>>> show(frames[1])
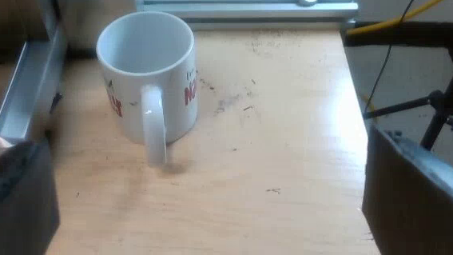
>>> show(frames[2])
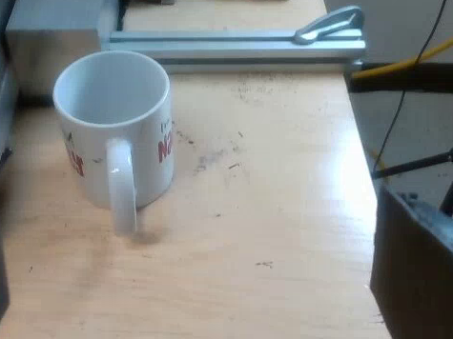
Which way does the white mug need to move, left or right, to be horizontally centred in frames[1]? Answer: right
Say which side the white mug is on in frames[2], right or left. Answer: left
